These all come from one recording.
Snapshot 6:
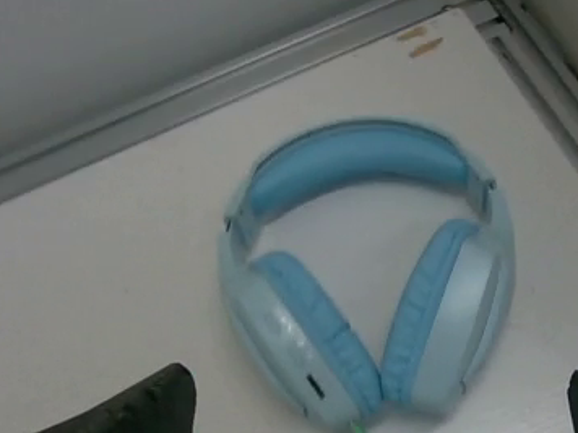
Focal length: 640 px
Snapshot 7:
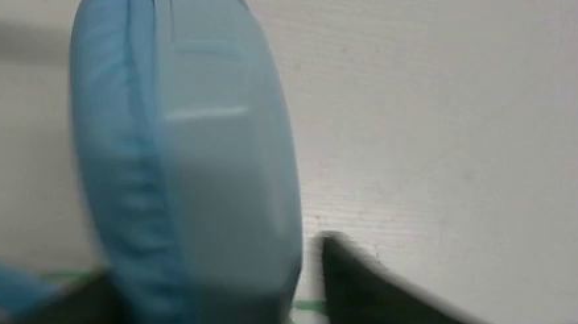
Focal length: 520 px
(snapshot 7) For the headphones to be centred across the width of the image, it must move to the right.
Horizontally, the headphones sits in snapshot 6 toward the right.
